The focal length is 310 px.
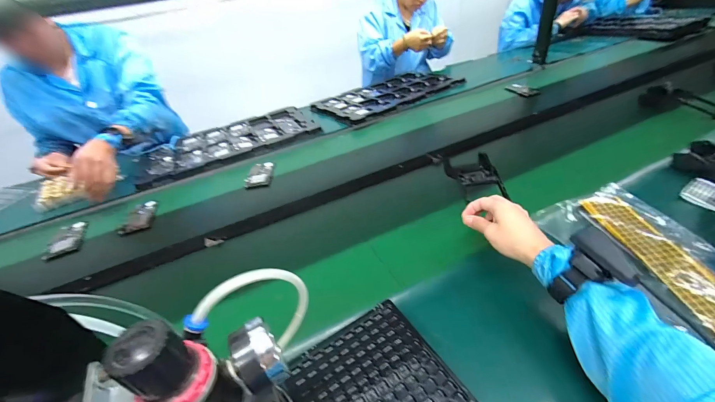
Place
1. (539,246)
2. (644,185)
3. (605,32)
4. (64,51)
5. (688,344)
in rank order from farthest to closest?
(605,32), (64,51), (644,185), (539,246), (688,344)

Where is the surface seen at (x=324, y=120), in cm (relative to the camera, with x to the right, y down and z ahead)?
(-11.6, -28.6, 109.8)

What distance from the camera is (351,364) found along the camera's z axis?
36.3 centimetres

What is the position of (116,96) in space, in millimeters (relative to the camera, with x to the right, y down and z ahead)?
(-820, -355, 1051)

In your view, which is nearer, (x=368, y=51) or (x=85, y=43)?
(x=85, y=43)

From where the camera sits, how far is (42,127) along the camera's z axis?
3.648 feet

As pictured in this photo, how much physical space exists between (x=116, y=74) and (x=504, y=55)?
164.3 cm

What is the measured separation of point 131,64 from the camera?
1.049 m

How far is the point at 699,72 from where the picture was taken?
93.3cm

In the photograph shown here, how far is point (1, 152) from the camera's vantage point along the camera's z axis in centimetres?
121.3

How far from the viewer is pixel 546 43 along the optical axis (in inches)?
46.91

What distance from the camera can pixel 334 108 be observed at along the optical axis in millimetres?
1161

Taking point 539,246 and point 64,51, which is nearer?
point 539,246

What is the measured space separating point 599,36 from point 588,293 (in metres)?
1.740

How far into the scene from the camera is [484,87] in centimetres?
117.4

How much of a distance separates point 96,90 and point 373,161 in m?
0.964

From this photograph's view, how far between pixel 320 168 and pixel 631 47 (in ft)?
4.349

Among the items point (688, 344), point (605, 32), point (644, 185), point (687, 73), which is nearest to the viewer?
point (688, 344)

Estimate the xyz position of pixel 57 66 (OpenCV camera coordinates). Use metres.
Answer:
(-1.151, -0.517, 1.182)

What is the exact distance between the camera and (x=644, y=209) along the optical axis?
0.526 meters

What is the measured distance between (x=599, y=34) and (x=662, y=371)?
1.789m

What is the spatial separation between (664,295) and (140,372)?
0.586m

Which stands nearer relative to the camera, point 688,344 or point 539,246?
point 688,344
